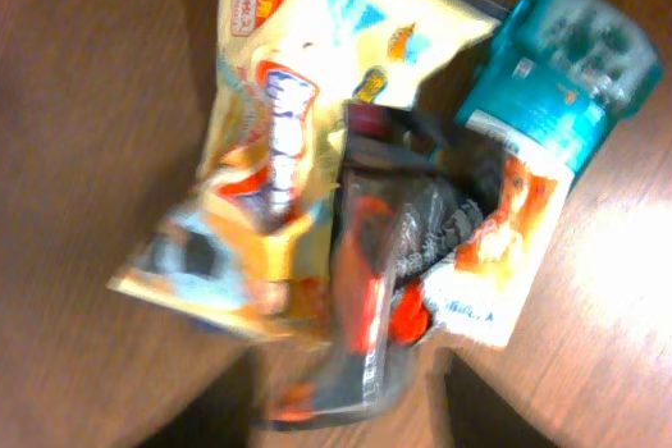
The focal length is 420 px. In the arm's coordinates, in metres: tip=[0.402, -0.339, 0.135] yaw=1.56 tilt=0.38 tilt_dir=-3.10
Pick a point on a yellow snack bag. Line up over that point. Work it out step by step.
Yellow snack bag: pixel (323, 45)
Spot straight below the gripper: (353, 265)
Gap right in the image ≈ -0.013 m
Gap up in the image ≈ 0.105 m
Image right, in the arm's axes = (cos(yaw), sin(yaw)) = (cos(1.56), sin(1.56)) = (0.011, 1.000)
Image up, in the arm's axes = (-sin(yaw), cos(yaw)) = (-1.000, 0.011)
Move = gap right · image right + gap up · image up = -0.013 · (0.011, 1.000) + 0.105 · (-1.000, 0.011) = (-0.105, -0.012) m
New position = tip + move = (0.402, -0.339) + (-0.105, -0.012) = (0.297, -0.351) m
Distance to move = √((-0.105)² + (-0.012)²) = 0.106 m
Already lined up (within 0.02 m)? 0.106 ≥ 0.02, so no
